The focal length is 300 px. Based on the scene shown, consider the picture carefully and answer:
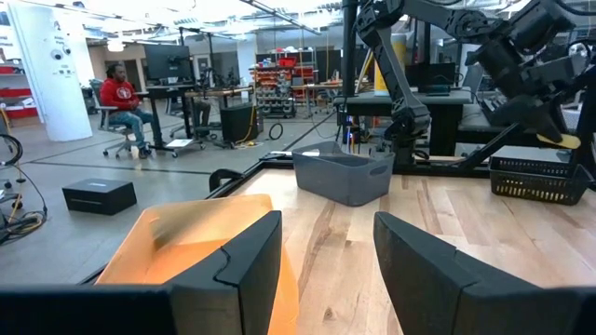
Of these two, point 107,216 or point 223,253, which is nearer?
point 223,253

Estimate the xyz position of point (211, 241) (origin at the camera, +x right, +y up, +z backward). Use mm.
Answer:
(-143, -114, -485)

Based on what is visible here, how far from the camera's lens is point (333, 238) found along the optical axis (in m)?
0.492

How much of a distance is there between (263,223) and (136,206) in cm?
277.3

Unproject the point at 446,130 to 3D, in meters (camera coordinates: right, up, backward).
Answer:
(0.512, 0.140, -1.054)

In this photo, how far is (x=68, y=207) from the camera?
8.399 feet

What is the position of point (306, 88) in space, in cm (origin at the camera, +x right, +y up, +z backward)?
(9.0, 120.9, -445.6)

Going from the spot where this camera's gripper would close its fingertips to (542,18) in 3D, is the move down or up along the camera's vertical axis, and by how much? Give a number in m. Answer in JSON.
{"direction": "up", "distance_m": 0.259}

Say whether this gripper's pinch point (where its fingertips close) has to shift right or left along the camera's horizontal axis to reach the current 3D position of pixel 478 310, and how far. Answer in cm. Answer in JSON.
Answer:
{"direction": "right", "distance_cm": 2.2}

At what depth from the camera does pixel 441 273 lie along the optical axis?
0.064 meters

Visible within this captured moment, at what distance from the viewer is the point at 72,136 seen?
13.407ft

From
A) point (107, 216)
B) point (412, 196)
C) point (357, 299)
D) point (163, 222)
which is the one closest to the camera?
point (357, 299)

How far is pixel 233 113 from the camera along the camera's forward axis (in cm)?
368.1

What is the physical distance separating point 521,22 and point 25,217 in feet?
10.515

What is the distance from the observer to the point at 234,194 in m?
0.700

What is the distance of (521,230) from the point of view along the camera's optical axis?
49.2cm

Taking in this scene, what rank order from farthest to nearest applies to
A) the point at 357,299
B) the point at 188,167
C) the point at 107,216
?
the point at 188,167 → the point at 107,216 → the point at 357,299

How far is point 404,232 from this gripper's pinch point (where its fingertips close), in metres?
0.030

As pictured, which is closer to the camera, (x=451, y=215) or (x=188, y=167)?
(x=451, y=215)

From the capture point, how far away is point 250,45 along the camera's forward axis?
4.573 meters

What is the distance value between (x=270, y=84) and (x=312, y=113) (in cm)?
77.2

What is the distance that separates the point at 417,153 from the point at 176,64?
3.528 metres

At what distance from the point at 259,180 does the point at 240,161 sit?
2.553 metres

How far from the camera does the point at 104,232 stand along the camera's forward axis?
2.143 meters

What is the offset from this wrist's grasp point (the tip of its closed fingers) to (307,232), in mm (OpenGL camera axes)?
(2, -86, -406)

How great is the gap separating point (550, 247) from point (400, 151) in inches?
14.36

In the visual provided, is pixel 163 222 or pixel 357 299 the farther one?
pixel 163 222
